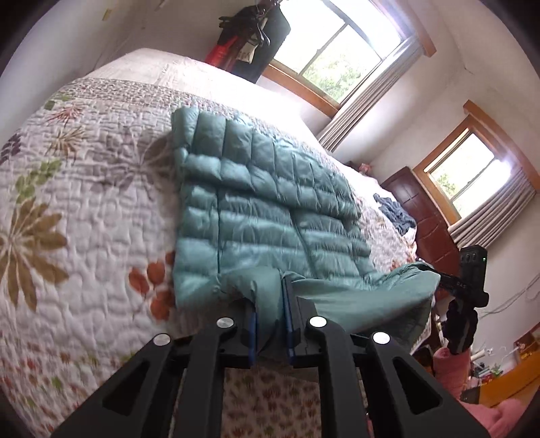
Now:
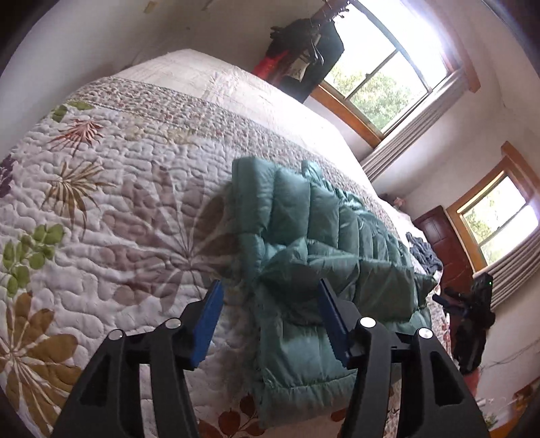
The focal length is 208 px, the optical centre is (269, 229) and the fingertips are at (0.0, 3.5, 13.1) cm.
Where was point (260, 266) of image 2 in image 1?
[182, 163]
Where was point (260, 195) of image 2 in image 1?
[186, 126]
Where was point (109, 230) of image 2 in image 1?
[90, 159]
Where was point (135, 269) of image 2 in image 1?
[105, 175]
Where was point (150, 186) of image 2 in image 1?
[117, 136]
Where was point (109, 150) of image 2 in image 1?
[89, 120]
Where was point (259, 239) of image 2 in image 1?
[184, 150]
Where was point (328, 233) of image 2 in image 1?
[240, 148]
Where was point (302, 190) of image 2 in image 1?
[218, 122]
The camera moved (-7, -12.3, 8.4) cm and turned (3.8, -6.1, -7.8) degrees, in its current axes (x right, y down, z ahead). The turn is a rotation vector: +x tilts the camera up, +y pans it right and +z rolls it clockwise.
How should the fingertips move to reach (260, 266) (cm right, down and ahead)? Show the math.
Match in image 1: (182, 163)
Lens distortion: too large to triangulate
Depth ≈ 19.5 cm
Right of the camera = (x - centre x) · depth / focal length = (260 - 269) · 19.5 / 208 = -0.8 cm
Down from the camera = (y - centre y) · depth / focal length = (266 - 229) · 19.5 / 208 = 3.5 cm
From the fingertips = (right, down, depth) - fingertips = (-0.8, 3.5, 19.5) - (0.0, 3.5, 13.1) = (-0.8, 0.0, 6.4) cm
Between the fingers? no
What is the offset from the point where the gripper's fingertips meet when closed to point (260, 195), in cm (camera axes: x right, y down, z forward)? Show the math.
Match in image 1: (186, 126)
Lens distortion: too large to triangulate
Depth ≈ 22.3 cm
Right of the camera = (x - centre x) · depth / focal length = (260 - 269) · 22.3 / 208 = -1.0 cm
Down from the camera = (y - centre y) · depth / focal length = (195 - 229) · 22.3 / 208 = -3.6 cm
From the fingertips = (right, down, depth) - fingertips = (-1.0, -3.6, 22.3) - (0.0, 3.5, 13.1) = (-1.0, -7.1, 9.2) cm
Between the fingers? no
